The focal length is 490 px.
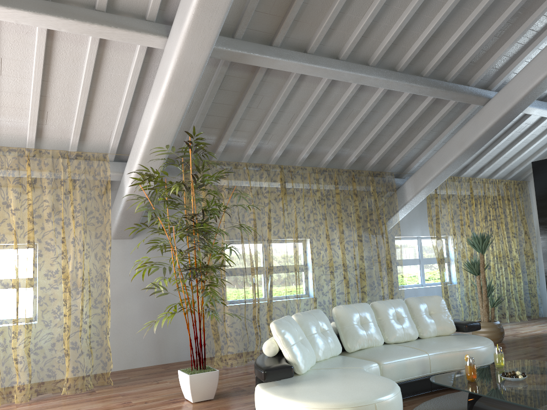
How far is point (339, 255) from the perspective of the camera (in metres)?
11.8

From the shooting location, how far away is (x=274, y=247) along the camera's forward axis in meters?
11.6

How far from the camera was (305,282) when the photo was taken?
1092 centimetres

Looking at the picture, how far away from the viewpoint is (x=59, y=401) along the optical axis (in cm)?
475

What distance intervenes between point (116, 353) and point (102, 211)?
6.14m

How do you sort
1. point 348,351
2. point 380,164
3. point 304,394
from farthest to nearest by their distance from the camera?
point 380,164, point 348,351, point 304,394

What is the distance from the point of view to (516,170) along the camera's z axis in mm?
9074

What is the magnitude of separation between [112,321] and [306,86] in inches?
148

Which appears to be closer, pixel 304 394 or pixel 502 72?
pixel 304 394

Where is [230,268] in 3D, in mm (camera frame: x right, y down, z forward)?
(-974, 1436, 11076)

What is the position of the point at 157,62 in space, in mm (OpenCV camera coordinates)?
(-1150, -1412, 4828)

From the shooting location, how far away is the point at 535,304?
64.5 feet

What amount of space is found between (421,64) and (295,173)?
20.2 feet

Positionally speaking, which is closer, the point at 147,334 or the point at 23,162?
the point at 147,334

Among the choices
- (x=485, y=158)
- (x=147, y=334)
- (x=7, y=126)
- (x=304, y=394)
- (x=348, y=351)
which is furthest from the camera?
(x=485, y=158)

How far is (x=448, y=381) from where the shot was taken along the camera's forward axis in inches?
140

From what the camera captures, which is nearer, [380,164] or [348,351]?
[348,351]

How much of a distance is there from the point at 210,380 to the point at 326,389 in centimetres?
164

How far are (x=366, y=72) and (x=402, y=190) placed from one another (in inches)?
112

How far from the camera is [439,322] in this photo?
16.7 ft

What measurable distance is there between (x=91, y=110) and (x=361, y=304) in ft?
11.2

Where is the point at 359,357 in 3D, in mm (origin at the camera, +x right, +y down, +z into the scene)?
(762, 1344, 4305)

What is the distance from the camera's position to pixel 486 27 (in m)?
5.68
